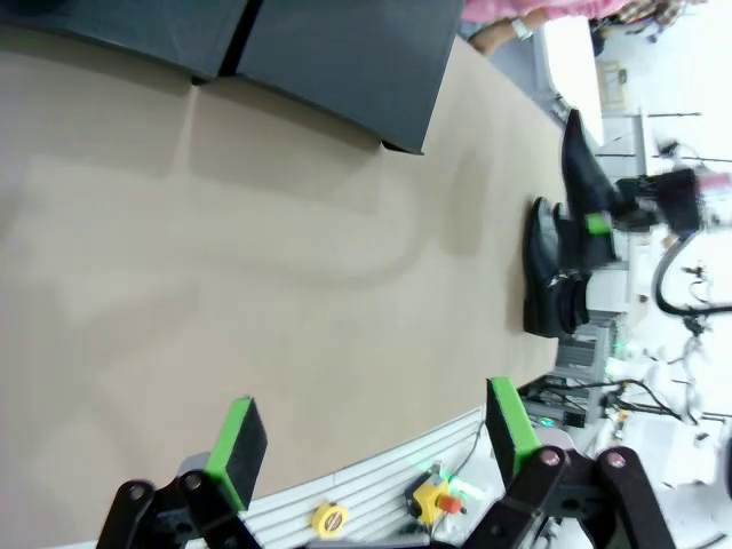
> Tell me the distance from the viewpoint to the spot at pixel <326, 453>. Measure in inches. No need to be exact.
17
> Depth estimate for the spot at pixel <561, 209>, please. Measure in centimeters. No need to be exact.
86
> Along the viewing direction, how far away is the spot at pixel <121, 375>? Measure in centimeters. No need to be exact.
27
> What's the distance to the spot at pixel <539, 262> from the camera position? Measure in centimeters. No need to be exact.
74
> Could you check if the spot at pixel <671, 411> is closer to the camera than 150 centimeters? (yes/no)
No
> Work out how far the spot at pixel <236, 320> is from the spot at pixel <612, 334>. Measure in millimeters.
2700
